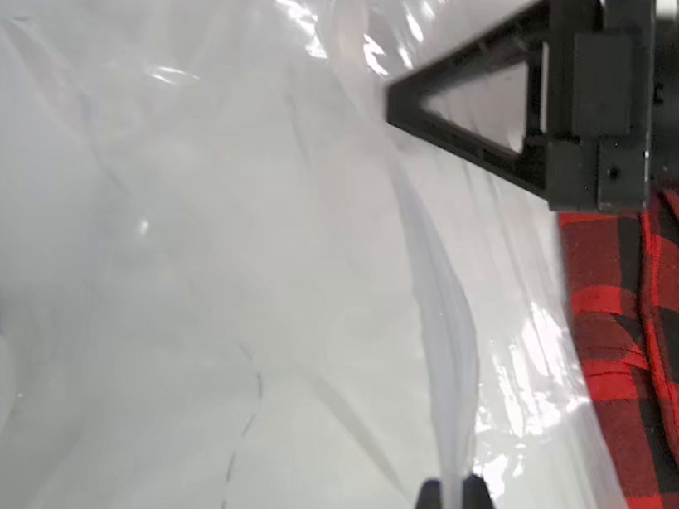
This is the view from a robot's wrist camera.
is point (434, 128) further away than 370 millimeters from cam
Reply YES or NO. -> NO
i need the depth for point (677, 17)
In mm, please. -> 141 millimeters
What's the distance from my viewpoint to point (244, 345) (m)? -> 0.269 meters
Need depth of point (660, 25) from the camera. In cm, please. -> 14.0 centimeters
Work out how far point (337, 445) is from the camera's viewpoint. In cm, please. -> 25.9 centimeters
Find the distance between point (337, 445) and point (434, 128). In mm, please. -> 141 millimeters
